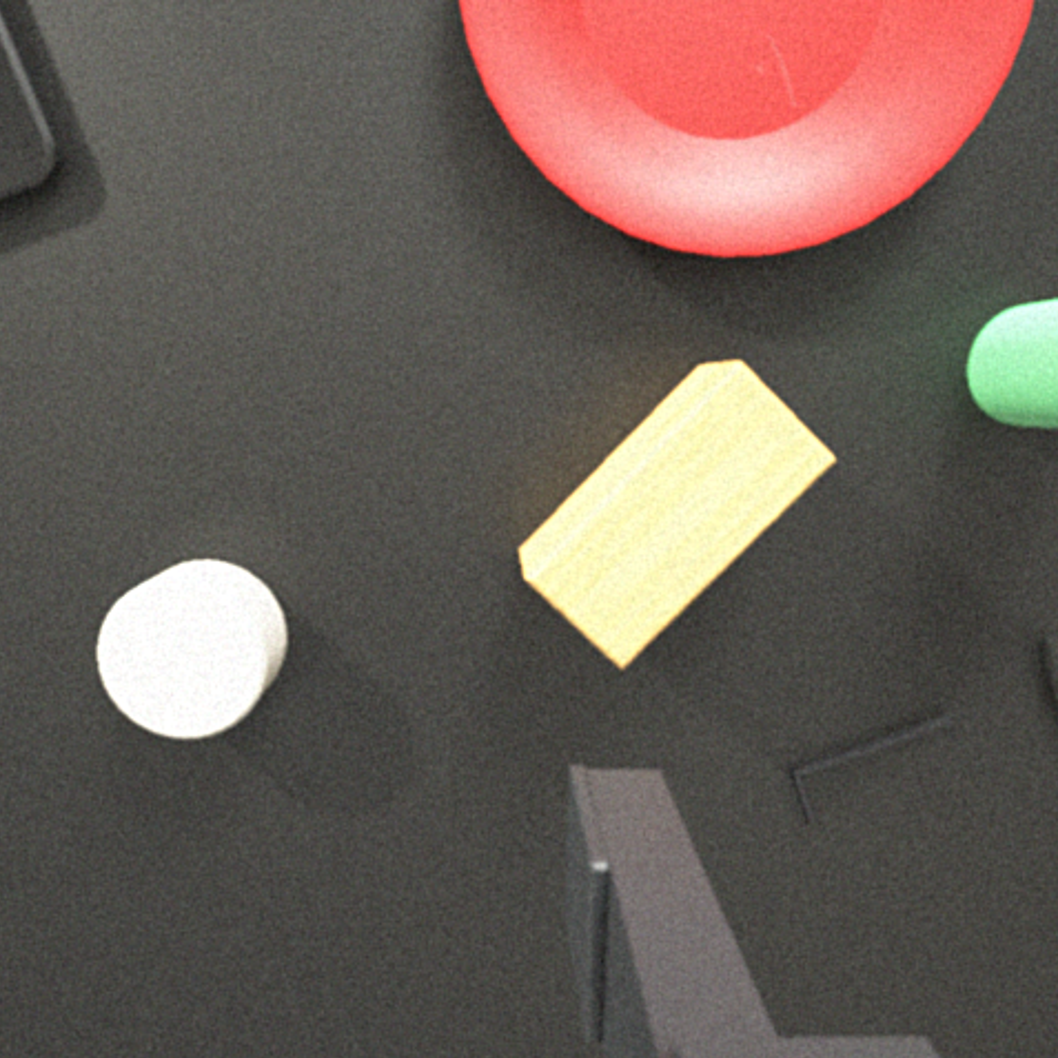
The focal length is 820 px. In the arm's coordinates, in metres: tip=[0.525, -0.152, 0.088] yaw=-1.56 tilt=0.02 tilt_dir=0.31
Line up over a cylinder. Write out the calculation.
Cylinder: at (191, 648)
Where the gripper would land: (373, 604)
Offset right in the image ~ -0.047 m
Offset up in the image ~ -0.005 m
Image right, in the arm's axes = (cos(yaw), sin(yaw)) = (cos(-1.56), sin(-1.56)) = (0.011, -1.000)
Image up, in the arm's axes = (-sin(yaw), cos(yaw)) = (1.000, 0.011)
Move = offset right * image right + offset up * image up = -0.047 * (0.011, -1.000) + (-0.005) * (1.000, 0.011) = (-0.006, 0.047) m
Target = tip + move = (0.525, -0.152) + (-0.006, 0.047) = (0.519, -0.105) m
Length of the move = sqrt((-0.006)**2 + 0.047**2) = 0.047 m
Lined up before the move (within 0.02 m)? 0.047 >= 0.02, so no
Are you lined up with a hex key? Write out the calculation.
Hex key: at (852, 753)
Where the gripper would land: (373, 604)
Offset right in the image ~ 0.150 m
Offset up in the image ~ -0.047 m
Image right, in the arm's axes = (cos(yaw), sin(yaw)) = (cos(-1.56), sin(-1.56)) = (0.011, -1.000)
Image up, in the arm's axes = (-sin(yaw), cos(yaw)) = (1.000, 0.011)
Move = offset right * image right + offset up * image up = 0.150 * (0.011, -1.000) + (-0.047) * (1.000, 0.011) = (-0.045, -0.151) m
Target = tip + move = (0.525, -0.152) + (-0.045, -0.151) = (0.480, -0.303) m
Length of the move = sqrt((-0.045)**2 + (-0.151)**2) = 0.158 m
Lined up (within 0.02 m)? 0.158 >= 0.02, so no
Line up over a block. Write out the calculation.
Block: at (673, 509)
Where the gripper would land: (373, 604)
Offset right in the image ~ 0.081 m
Offset up in the image ~ 0.036 m
Image right, in the arm's axes = (cos(yaw), sin(yaw)) = (cos(-1.56), sin(-1.56)) = (0.011, -1.000)
Image up, in the arm's axes = (-sin(yaw), cos(yaw)) = (1.000, 0.011)
Move = offset right * image right + offset up * image up = 0.081 * (0.011, -1.000) + 0.036 * (1.000, 0.011) = (0.037, -0.081) m
Target = tip + move = (0.525, -0.152) + (0.037, -0.081) = (0.562, -0.233) m
Length of the move = sqrt(0.037**2 + (-0.081)**2) = 0.089 m
Lined up before the move (within 0.02 m)? 0.089 >= 0.02, so no
